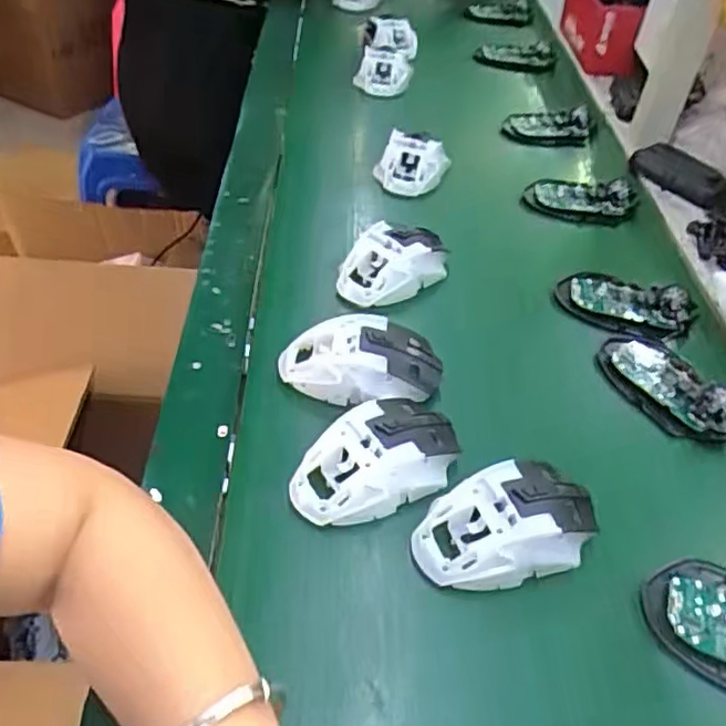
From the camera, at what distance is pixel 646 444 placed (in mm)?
539

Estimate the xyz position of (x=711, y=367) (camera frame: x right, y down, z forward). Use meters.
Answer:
(0.296, 0.004, 0.592)

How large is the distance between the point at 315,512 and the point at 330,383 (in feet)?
0.326

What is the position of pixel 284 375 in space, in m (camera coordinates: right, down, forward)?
(-0.056, 0.009, 0.501)

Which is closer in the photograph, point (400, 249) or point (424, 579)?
point (424, 579)

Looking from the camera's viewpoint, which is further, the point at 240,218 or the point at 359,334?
the point at 240,218

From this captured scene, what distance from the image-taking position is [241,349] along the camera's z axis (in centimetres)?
52.5

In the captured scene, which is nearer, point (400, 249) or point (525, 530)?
point (525, 530)

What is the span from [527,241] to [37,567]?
0.558 m

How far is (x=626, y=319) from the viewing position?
575 mm

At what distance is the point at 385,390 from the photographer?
48.2 cm

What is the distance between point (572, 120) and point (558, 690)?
26.27 inches

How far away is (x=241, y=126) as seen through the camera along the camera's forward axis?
0.765 m

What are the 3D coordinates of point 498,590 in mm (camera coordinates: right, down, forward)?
(79, 132, 403)

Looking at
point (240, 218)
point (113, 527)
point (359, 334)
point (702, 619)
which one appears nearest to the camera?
point (113, 527)

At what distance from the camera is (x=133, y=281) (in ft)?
3.029

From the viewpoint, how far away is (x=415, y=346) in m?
0.501

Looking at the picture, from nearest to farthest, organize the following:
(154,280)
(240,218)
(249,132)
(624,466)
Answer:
(624,466), (240,218), (249,132), (154,280)

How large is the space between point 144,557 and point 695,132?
2.456ft

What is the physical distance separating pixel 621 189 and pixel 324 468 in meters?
0.460

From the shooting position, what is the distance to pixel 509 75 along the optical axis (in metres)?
0.983

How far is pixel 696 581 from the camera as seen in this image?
409mm

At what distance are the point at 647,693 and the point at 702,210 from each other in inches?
19.99
